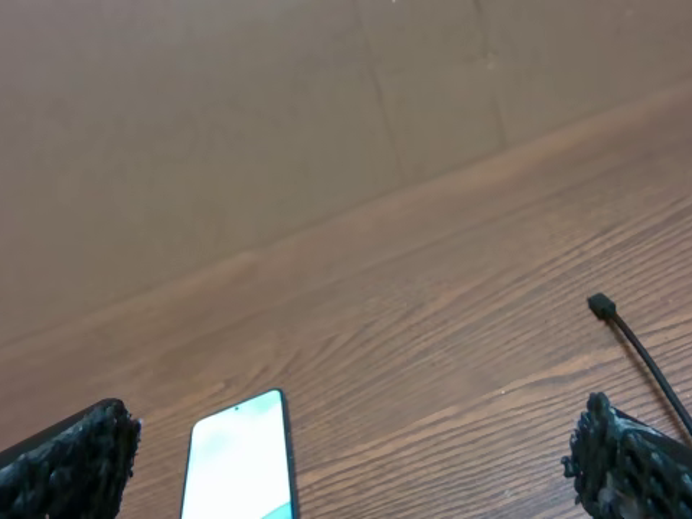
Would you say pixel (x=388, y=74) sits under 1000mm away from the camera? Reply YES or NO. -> YES.
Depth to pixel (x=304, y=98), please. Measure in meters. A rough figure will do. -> 0.57
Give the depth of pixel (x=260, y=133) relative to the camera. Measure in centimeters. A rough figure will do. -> 58
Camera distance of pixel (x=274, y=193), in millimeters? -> 612
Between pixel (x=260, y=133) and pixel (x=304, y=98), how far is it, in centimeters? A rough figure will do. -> 7
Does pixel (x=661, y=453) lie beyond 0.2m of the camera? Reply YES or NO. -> NO.
